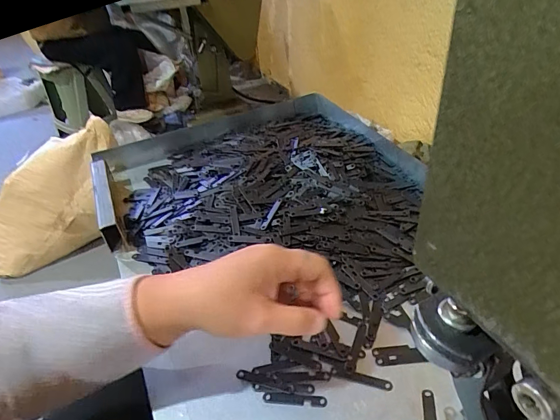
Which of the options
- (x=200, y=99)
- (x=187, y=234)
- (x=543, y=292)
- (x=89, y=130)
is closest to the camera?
(x=543, y=292)

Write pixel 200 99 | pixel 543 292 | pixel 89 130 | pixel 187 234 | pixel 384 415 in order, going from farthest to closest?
pixel 200 99 > pixel 89 130 > pixel 187 234 > pixel 384 415 > pixel 543 292

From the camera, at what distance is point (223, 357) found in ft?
1.161

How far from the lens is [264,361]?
34.6cm

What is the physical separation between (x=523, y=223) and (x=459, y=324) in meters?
0.064

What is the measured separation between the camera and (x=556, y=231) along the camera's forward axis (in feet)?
0.214

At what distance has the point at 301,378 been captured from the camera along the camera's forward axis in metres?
0.331

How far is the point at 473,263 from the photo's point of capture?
87 mm

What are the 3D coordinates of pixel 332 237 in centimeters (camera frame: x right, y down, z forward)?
(6.1, 3.2, 44.5)

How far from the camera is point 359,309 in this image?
381 mm

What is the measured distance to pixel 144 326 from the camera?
28.2 cm

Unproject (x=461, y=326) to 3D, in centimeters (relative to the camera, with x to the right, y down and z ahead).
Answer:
(5.9, 3.8, 12.3)

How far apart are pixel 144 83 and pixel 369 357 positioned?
241.7 centimetres

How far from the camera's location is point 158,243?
1.591ft

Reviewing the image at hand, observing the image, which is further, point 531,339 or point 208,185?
point 208,185

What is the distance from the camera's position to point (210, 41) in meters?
2.360

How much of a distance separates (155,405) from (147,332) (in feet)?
0.282

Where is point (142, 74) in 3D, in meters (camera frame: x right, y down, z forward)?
(-0.840, -0.838, 2.474)

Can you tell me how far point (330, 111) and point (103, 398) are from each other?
0.553 meters

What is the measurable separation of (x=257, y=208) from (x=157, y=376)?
0.217 meters

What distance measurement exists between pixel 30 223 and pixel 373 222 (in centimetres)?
155.3

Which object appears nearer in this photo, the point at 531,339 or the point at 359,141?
the point at 531,339

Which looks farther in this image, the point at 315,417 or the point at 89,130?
the point at 89,130
